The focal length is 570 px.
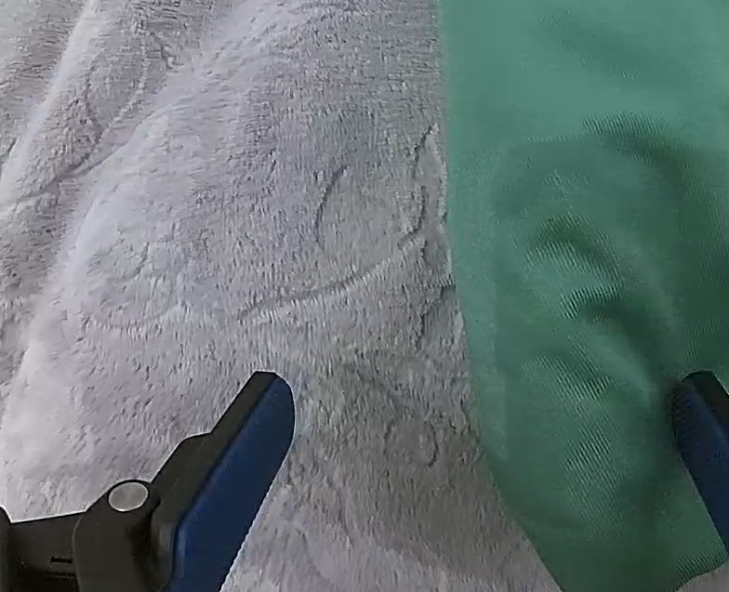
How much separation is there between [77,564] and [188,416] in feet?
0.276

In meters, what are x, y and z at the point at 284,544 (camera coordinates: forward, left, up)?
(0.151, 0.024, -0.070)

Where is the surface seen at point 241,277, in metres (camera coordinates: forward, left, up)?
(0.150, 0.033, 0.004)

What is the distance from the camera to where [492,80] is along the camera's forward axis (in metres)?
0.107

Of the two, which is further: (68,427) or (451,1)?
(68,427)

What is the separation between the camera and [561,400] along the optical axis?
0.346ft

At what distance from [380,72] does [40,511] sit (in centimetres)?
17.1

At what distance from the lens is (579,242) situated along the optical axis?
10.2 cm

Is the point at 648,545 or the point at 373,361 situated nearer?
the point at 648,545

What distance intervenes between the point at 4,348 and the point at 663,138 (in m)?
0.192

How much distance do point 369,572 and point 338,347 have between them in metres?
0.065

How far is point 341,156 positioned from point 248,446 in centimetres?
8.0

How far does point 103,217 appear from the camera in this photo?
15.4cm

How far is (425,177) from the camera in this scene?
149 mm

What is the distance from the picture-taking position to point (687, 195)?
10.1 cm

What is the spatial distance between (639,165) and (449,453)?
89mm

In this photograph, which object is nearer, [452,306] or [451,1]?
[451,1]

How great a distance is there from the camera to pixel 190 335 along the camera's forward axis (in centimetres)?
15.1

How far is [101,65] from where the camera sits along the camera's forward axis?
15.5 centimetres

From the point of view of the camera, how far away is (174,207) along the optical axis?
0.152 m

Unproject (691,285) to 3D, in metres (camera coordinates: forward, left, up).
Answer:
(0.105, -0.067, 0.001)
